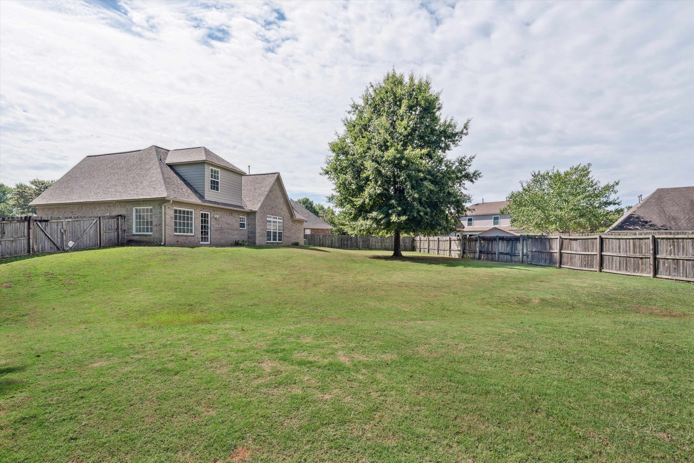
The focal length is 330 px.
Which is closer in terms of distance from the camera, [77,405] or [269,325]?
[77,405]

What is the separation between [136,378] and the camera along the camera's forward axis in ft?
14.7

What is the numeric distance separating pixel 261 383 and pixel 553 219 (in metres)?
36.5

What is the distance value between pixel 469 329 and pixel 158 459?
5.87 metres

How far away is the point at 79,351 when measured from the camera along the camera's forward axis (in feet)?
17.9

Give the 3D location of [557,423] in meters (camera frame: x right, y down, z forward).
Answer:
(2.35, 2.13, 3.72)

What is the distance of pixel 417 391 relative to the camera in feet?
14.0

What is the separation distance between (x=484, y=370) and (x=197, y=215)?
2134cm

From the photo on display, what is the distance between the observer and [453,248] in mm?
29906

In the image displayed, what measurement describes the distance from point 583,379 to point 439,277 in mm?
10359

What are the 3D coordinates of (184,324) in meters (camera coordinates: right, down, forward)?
(-3.54, 2.03, 7.29)

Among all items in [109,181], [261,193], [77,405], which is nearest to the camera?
[77,405]

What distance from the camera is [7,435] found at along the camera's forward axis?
3.32 meters

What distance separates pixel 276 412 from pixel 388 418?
126 centimetres

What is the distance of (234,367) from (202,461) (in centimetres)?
184

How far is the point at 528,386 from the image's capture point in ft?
14.6

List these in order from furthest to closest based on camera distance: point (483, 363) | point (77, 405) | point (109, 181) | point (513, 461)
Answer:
1. point (109, 181)
2. point (483, 363)
3. point (77, 405)
4. point (513, 461)

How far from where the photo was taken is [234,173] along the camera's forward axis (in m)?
26.7

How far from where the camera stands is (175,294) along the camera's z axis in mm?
9766

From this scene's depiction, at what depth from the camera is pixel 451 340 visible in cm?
628

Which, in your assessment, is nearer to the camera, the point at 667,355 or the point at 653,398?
the point at 653,398

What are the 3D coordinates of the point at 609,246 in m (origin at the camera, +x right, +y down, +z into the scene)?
(12.61, 0.71, 16.09)

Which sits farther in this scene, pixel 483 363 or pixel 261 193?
pixel 261 193
